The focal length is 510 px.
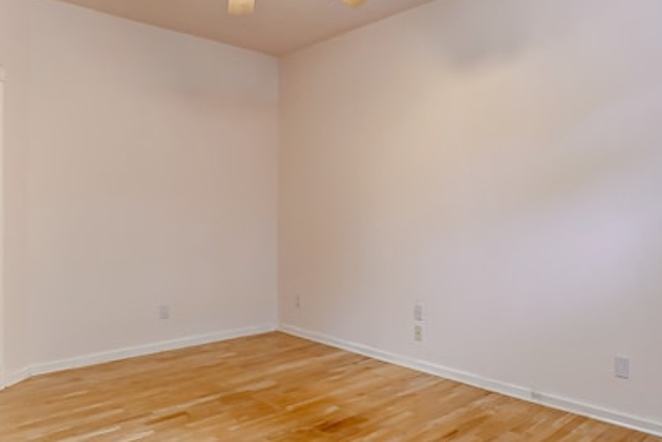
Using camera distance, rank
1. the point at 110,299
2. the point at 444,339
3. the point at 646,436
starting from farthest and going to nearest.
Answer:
the point at 110,299 → the point at 444,339 → the point at 646,436

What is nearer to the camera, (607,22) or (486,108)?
(607,22)

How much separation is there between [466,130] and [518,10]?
0.85 meters

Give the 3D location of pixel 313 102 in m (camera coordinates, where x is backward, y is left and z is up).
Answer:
(-4.89, 0.14, 1.14)

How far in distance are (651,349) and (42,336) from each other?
4149mm

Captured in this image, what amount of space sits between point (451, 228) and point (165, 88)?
281 centimetres

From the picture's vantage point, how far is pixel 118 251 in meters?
4.45

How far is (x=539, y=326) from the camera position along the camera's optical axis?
3086 mm

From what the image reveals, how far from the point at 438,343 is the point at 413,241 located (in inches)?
31.3

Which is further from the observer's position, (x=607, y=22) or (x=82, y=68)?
(x=82, y=68)

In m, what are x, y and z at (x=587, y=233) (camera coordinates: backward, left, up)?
(-2.84, -1.53, -0.07)

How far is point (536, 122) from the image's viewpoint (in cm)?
309

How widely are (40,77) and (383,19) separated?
2.65 metres

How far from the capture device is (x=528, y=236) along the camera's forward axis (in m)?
3.15

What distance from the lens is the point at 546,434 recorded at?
2636mm

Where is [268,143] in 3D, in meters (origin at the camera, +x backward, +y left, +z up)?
(-5.28, 0.61, 0.79)

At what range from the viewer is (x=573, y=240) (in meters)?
2.91

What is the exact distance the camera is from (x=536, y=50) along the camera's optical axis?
307cm

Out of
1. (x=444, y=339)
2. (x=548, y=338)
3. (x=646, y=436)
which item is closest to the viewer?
(x=646, y=436)

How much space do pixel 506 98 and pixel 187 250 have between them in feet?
10.1

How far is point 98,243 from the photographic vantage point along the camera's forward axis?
172 inches

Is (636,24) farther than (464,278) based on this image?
No

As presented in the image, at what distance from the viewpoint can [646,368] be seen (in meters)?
2.60
